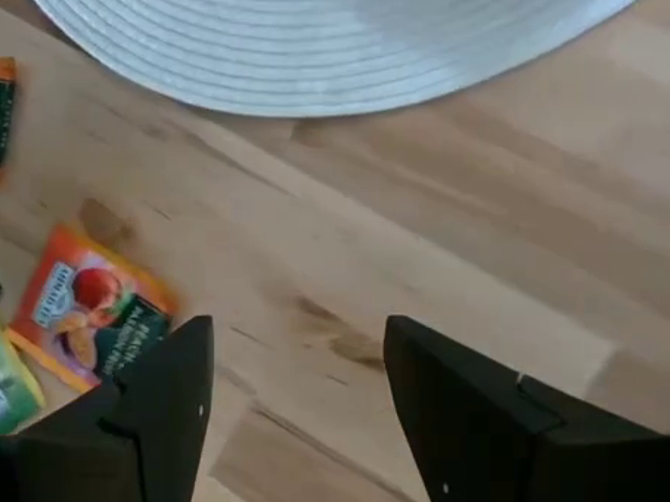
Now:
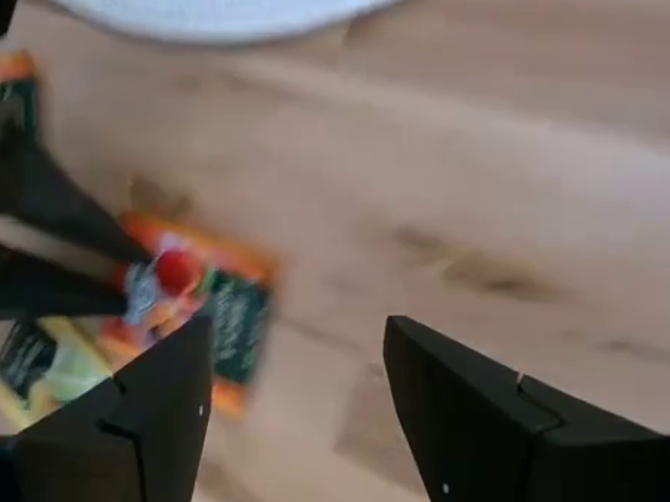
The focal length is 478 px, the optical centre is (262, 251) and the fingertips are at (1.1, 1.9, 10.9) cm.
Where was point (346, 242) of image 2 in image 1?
[249, 298]
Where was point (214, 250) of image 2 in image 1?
[132, 278]
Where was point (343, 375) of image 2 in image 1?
[229, 410]
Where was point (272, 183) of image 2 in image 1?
[201, 235]
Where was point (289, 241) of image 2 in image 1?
[202, 286]
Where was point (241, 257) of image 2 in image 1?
[153, 290]
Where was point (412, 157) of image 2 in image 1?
[322, 242]
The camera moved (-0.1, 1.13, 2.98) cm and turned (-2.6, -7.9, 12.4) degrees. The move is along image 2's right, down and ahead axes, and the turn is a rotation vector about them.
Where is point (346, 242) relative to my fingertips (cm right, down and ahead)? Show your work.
Same point in image 1: (249, 298)
Lens distortion: small
Without the rotation = (249, 298) rotated by (2.6, 7.9, -12.4) degrees = (323, 271)
Parallax in y = 271 − 242 = 29 px
Pixels from centre = 271 − 251 = 20 px
Depth = (focal length × move down − pixels from centre × move ahead) ÷ parallax = (478 × 1.13 − 20 × 2.98) ÷ 29 = (540.14 − 59.6) ÷ 29 = 480.54 ÷ 29 = 16.6 cm
Right of the camera = (x − centre x) × depth ÷ focal length = (346 − 262) × 16.6 ÷ 478 = 2.9 cm
Down from the camera = (y − centre y) × depth ÷ focal length = (242 − 251) × 16.6 ÷ 478 = -0.3 cm
From the fingertips = (right, down, depth) − fingertips = (2.9, -0.3, 16.6) − (1.1, 1.9, 10.9) = (1.8, -2.2, 5.7) cm
Between the fingers? no
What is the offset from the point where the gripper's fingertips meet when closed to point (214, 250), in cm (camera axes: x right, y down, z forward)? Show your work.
Same point in image 1: (132, 278)
Lens distortion: small
Without the rotation = (132, 278) rotated by (2.6, 7.9, -12.4) degrees = (207, 275)
Parallax in y = 275 − 250 = 25 px
Pixels from centre = 275 − 251 = 24 px
Depth = (focal length × move down − pixels from centre × move ahead) ÷ parallax = (478 × 1.13 − 24 × 2.98) ÷ 25 = (540.14 − 71.52) ÷ 25 = 468.62 ÷ 25 = 18.7 cm
Right of the camera = (x − centre x) × depth ÷ focal length = (214 − 262) × 18.7 ÷ 478 = -1.9 cm
Down from the camera = (y − centre y) × depth ÷ focal length = (250 − 251) × 18.7 ÷ 478 = 0.0 cm
From the fingertips = (right, down, depth) − fingertips = (-1.9, 0.0, 18.7) − (1.1, 1.9, 10.9) = (-3.0, -1.9, 7.8) cm
Between the fingers? no
